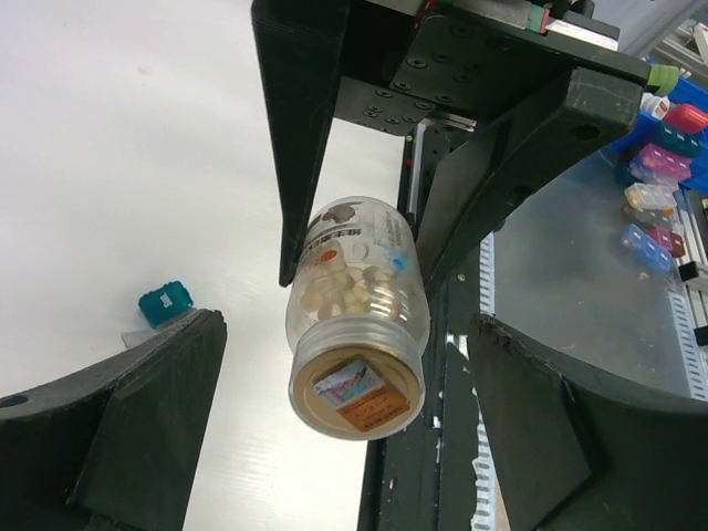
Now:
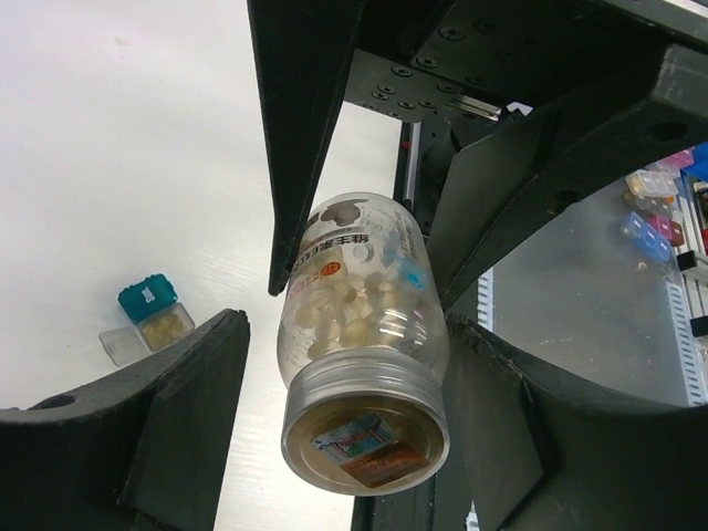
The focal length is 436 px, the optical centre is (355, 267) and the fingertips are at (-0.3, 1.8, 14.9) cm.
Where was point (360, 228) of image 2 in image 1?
[354, 224]
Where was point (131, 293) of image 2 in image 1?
[150, 299]
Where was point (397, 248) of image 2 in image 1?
[385, 239]
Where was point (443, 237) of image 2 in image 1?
[428, 231]
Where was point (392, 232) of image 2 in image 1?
[381, 227]
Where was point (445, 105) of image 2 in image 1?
[426, 120]
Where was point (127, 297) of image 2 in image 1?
[147, 302]
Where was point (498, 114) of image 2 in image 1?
[473, 126]
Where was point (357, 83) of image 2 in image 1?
[349, 104]
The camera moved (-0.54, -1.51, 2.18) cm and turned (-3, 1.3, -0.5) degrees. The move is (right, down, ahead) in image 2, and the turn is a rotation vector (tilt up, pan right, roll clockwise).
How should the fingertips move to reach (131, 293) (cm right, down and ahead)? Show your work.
In image 1: (150, 299)
Lens distortion: small
Without the rotation = (150, 299) rotated by (3, -1.3, 0.5) degrees = (138, 274)
Parallax in y = 274 - 293 = -19 px
Pixels from centre = 274 - 267 = 7 px
Depth = (focal length · move down - pixels from centre · move ahead) / parallax = (436 · (-1.51) - 7 · 2.18) / (-19) = (-658.36 - 15.26) / (-19) = -673.62 / (-19) = 35.5 cm
Right of the camera ≈ -18.5 cm
Down from the camera ≈ 2.1 cm
Offset = (right, down, depth) - fingertips = (-18.5, 2.1, 35.5) - (-0.3, 1.8, 14.9) = (-18.2, 0.3, 20.6) cm
Between the fingers? no
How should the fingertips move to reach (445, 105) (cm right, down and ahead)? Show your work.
In image 1: (426, 120)
Lens distortion: small
Without the rotation = (426, 120) rotated by (3, -1.3, 0.5) degrees = (419, 95)
Parallax in x = 419 - 445 = -26 px
Pixels from centre = 419 - 355 = 64 px
Depth = (focal length · move right - pixels from centre · move ahead) / parallax = (436 · (-0.54) - 64 · 2.18) / (-26) = (-235.44 - 139.52) / (-26) = -374.96 / (-26) = 14.4 cm
Right of the camera = (x - centre x) · depth / focal length = (445 - 355) · 14.4 / 436 = 3.0 cm
Down from the camera = (y - centre y) · depth / focal length = (105 - 267) · 14.4 / 436 = -5.4 cm
Offset = (right, down, depth) - fingertips = (3.0, -5.4, 14.4) - (-0.3, 1.8, 14.9) = (3.3, -7.2, -0.5) cm
Between the fingers? no
